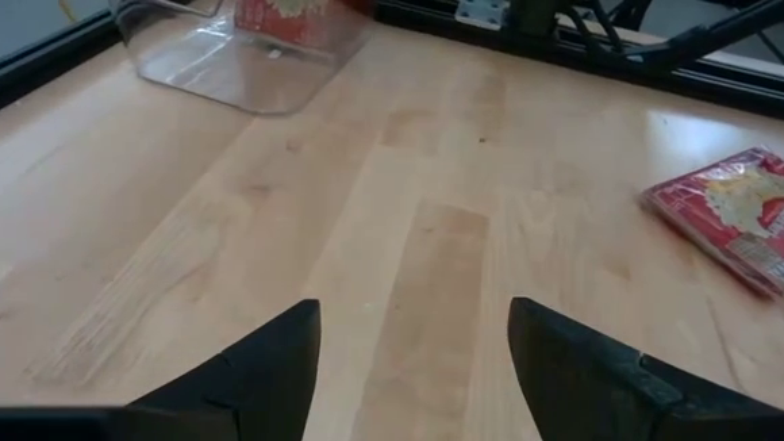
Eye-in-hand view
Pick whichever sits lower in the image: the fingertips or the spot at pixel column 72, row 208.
The fingertips.

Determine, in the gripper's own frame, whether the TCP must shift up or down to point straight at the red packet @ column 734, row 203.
Down.

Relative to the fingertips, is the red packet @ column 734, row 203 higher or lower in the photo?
Higher.

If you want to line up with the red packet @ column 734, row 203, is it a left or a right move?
right

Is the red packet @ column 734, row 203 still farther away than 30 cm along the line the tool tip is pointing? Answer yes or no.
No.

